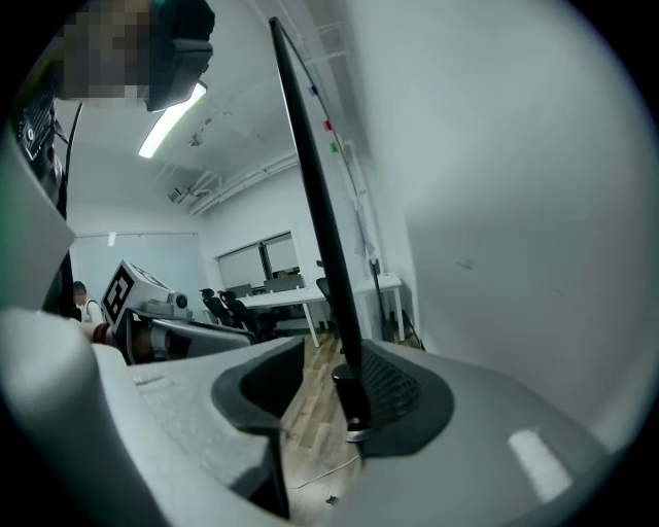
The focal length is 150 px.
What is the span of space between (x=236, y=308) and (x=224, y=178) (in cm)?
266.3

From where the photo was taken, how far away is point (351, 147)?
86.28 inches

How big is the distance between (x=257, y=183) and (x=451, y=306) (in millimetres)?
3437

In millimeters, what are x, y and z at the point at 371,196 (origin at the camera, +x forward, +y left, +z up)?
(2268, -624, 1025)

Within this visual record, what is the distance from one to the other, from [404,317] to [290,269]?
213.9 centimetres

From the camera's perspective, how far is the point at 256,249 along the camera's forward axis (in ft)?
9.916

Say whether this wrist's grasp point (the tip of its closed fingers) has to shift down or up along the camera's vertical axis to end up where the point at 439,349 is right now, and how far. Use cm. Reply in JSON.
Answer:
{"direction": "down", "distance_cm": 63.2}

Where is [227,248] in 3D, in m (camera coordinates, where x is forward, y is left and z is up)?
(3.059, 2.268, 0.304)

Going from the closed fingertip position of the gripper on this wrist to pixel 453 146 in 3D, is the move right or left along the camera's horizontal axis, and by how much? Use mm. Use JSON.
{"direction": "right", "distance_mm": 460}

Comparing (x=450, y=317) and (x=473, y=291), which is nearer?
(x=473, y=291)

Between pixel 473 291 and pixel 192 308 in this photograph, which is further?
pixel 192 308

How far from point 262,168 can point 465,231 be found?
287.8cm

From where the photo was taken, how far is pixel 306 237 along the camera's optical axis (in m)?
2.607

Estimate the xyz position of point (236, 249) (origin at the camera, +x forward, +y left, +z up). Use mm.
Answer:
(3032, 2006, 274)

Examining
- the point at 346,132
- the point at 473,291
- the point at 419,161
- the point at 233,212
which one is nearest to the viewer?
the point at 473,291

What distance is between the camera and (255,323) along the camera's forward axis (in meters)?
1.984

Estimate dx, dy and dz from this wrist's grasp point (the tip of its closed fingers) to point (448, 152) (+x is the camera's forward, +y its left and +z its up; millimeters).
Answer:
(347, -470, 485)

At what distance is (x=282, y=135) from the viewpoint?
2328 millimetres

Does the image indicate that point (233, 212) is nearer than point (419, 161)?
No

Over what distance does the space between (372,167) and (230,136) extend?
250.5 centimetres

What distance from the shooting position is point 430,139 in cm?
53.0

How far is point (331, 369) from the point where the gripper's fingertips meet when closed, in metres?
1.874

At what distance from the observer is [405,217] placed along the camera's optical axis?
1.343m

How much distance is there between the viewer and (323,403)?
111.6cm

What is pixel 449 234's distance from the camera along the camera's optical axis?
657mm

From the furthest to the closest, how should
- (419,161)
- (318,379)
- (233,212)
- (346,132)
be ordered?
(233,212) > (346,132) > (318,379) > (419,161)

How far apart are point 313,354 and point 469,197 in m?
2.214
